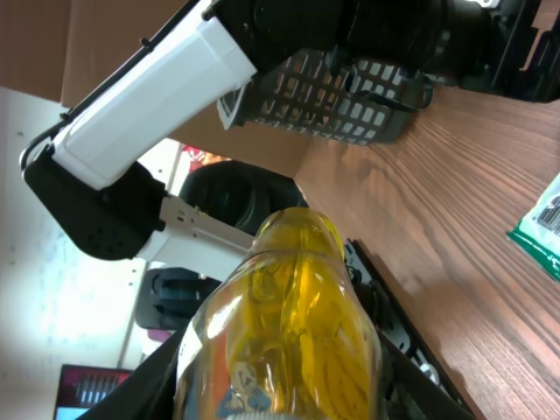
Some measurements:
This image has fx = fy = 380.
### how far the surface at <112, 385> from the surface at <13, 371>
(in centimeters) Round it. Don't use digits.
Two hundred forty-eight centimetres.

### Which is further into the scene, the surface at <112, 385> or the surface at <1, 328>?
The surface at <1, 328>.

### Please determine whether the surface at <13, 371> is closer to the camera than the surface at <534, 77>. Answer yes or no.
No.

